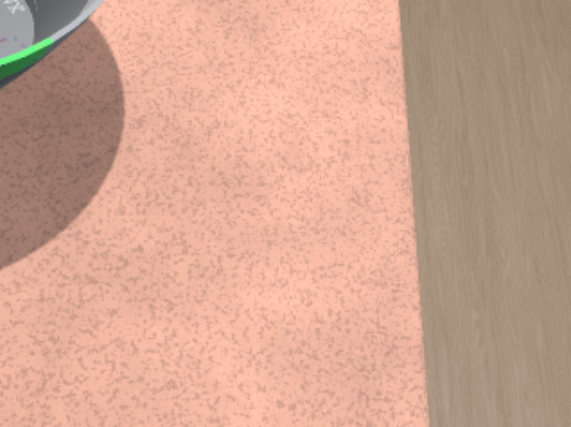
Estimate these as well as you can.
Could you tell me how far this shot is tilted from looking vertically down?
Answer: 28 degrees
